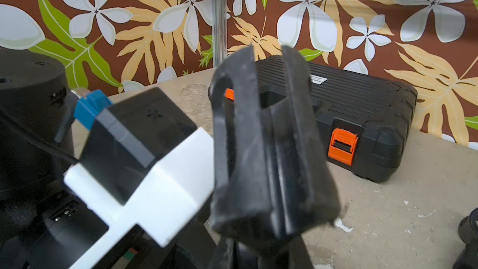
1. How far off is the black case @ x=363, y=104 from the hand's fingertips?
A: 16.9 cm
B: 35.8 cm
B
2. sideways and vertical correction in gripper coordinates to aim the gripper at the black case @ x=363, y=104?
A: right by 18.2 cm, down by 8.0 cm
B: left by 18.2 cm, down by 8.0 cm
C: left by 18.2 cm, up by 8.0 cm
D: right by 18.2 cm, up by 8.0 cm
A
